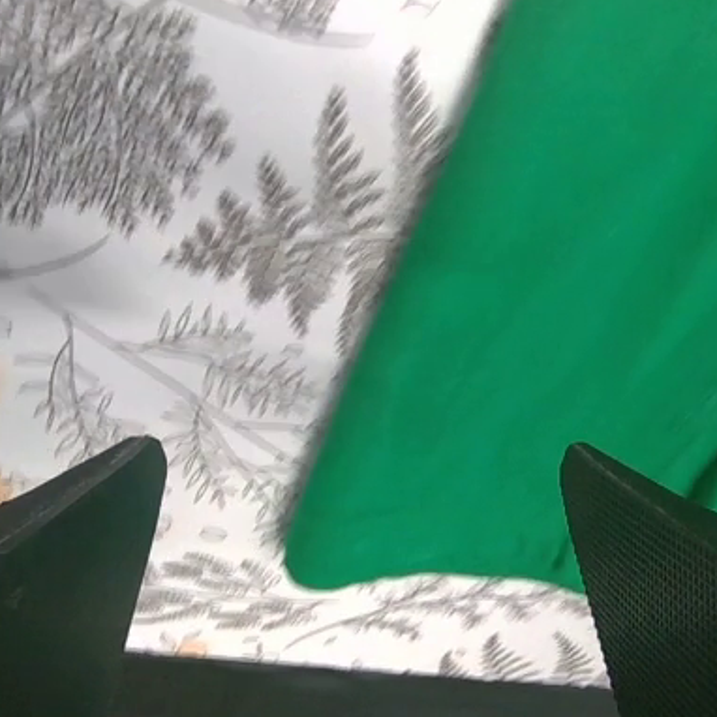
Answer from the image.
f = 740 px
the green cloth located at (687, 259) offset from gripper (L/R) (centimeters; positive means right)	+8.9
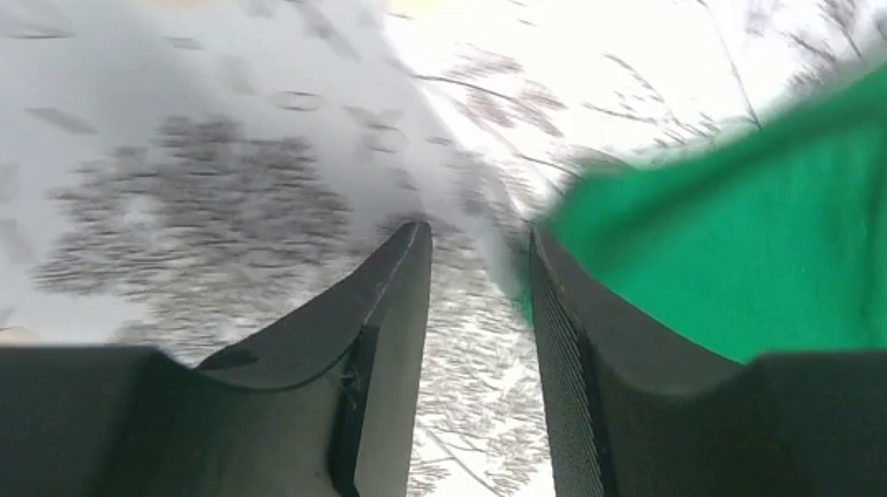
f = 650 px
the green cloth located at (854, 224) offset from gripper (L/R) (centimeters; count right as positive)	+11.4
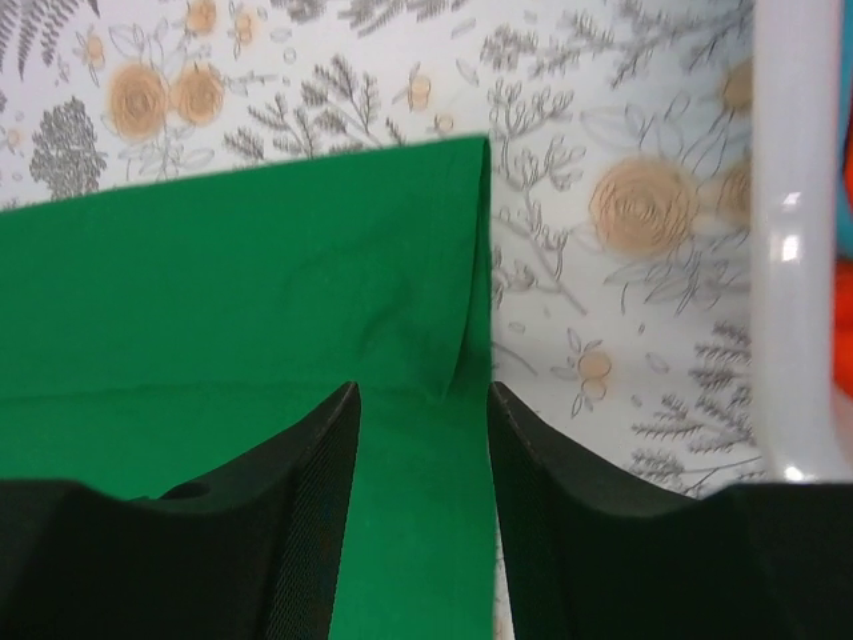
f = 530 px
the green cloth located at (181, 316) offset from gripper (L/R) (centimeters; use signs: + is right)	-12.7
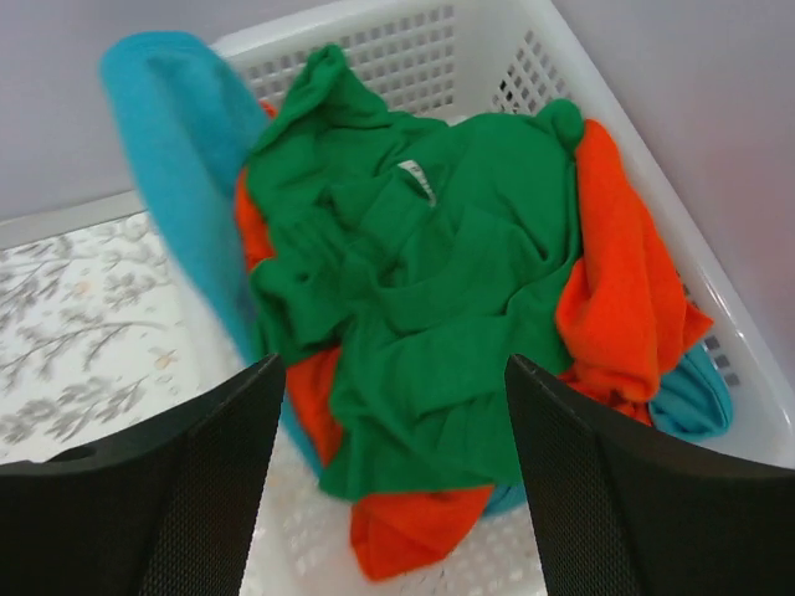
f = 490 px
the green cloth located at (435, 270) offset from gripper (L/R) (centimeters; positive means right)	+2.1
